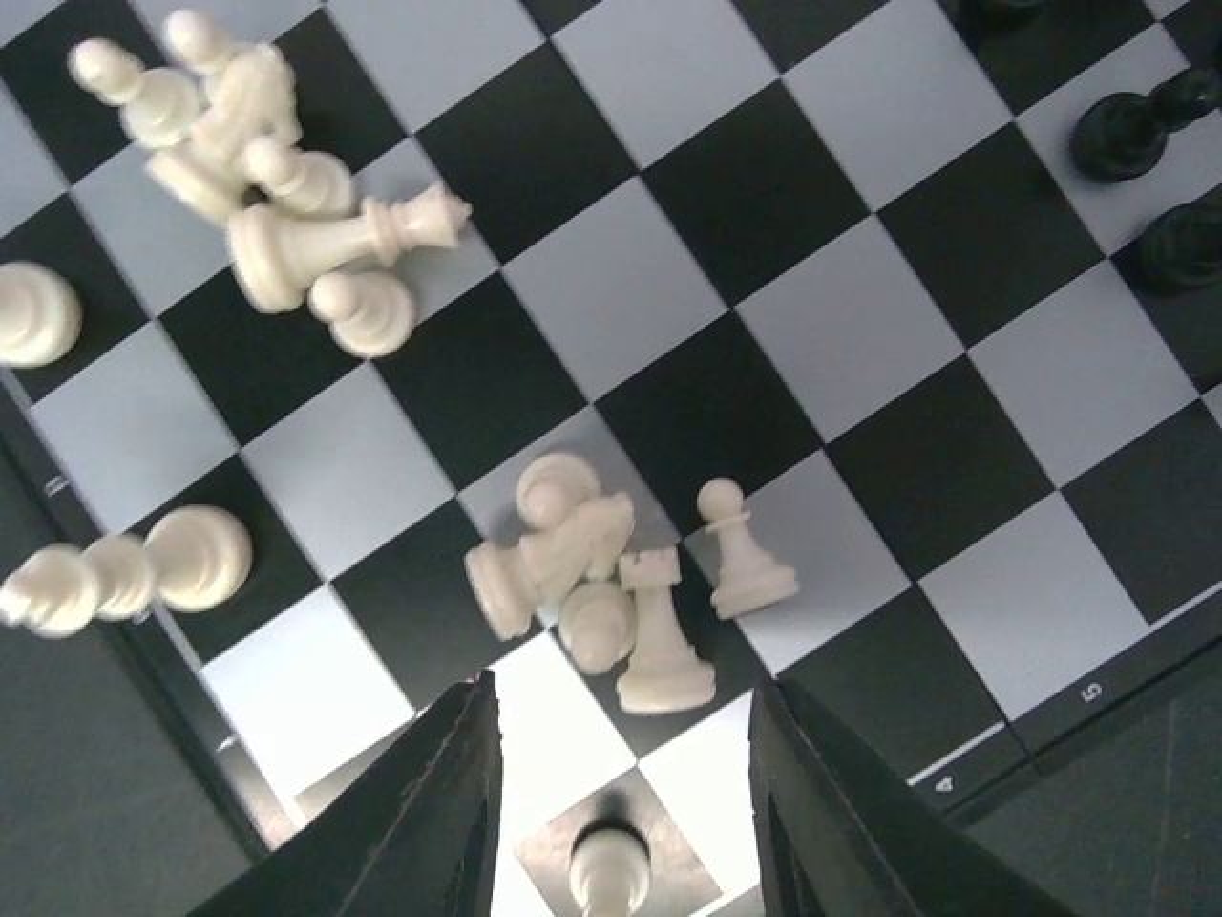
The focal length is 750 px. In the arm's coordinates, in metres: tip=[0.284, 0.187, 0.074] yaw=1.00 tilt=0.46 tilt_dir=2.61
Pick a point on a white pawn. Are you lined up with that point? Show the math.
White pawn: at (753, 581)
Where the gripper would land: (627, 646)
Offset right in the picture ≈ 0.022 m
Offset up in the picture ≈ 0.012 m
Picture right, in the arm's axes = (cos(yaw), sin(yaw)) = (cos(1.00), sin(1.00)) = (0.540, 0.841)
Picture up, in the arm's axes = (-sin(yaw), cos(yaw)) = (-0.841, 0.540)
Move = offset right × picture right + offset up × picture up = 0.022 × (0.540, 0.841) + 0.012 × (-0.841, 0.540) = (0.002, 0.025) m
Target = tip + move = (0.284, 0.187) + (0.002, 0.025) = (0.286, 0.212) m
Distance to move = √(0.002² + 0.025²) = 0.025 m
Lined up (within 0.02 m)? 0.025 ≥ 0.02, so no
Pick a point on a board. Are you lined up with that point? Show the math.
Board: at (791, 249)
Where the gripper would land: (627, 646)
Offset right in the picture ≈ 0.032 m
Offset up in the picture ≈ 0.073 m
Picture right, in the arm's axes = (cos(yaw), sin(yaw)) = (cos(1.00), sin(1.00)) = (0.540, 0.841)
Picture up, in the arm's axes = (-sin(yaw), cos(yaw)) = (-0.841, 0.540)
Move = offset right × picture right + offset up × picture up = 0.032 × (0.540, 0.841) + 0.073 × (-0.841, 0.540) = (-0.044, 0.066) m
Target = tip + move = (0.284, 0.187) + (-0.044, 0.066) = (0.240, 0.253) m
Distance to move = √((-0.044)² + 0.066²) = 0.079 m
Lined up (within 0.02 m)? 0.079 ≥ 0.02, so no
